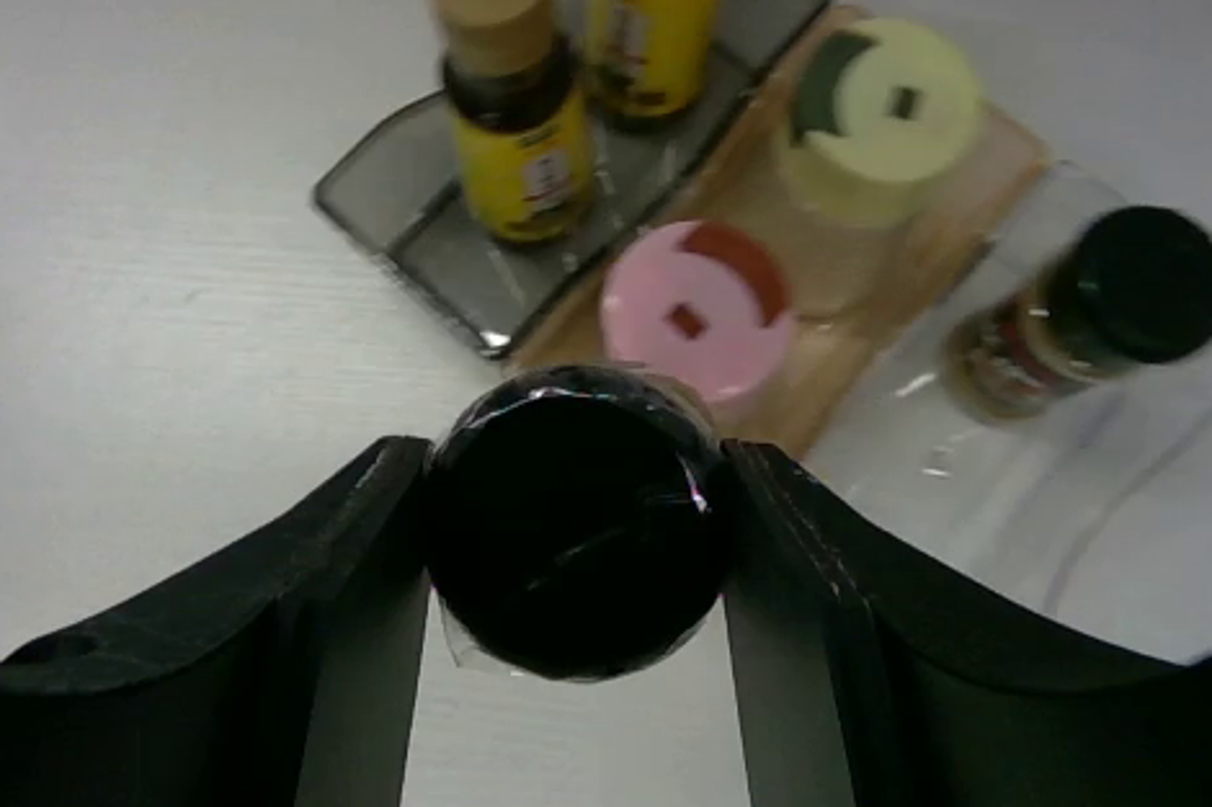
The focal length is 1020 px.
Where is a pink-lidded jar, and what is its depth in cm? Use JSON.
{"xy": [697, 305], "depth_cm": 24.7}
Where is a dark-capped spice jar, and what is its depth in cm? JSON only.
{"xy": [576, 527], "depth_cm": 12.9}
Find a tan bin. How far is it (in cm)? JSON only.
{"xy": [970, 197], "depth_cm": 31.1}
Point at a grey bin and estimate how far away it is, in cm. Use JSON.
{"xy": [403, 197], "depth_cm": 34.9}
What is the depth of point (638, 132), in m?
0.37
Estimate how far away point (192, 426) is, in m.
0.36
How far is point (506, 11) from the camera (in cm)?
21.9
